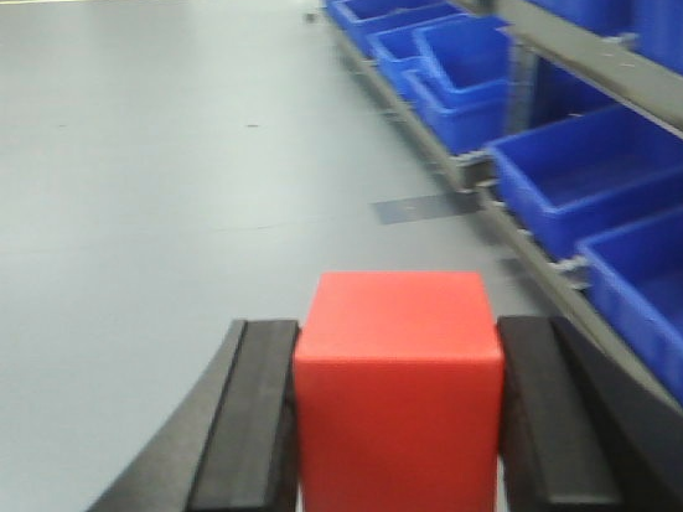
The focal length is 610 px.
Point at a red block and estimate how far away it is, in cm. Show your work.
Position in the image: (400, 360)
Endpoints: (296, 392), (501, 392)
Size in the image = 501 − 296 = 205 px
True size ≈ 3.2 cm
Distance = focal length × true size / size in the image = 610 × 3.2 / 205 = 9.5 cm
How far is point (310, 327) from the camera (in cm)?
10.7
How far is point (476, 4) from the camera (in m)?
1.56
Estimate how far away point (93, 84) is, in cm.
284.7
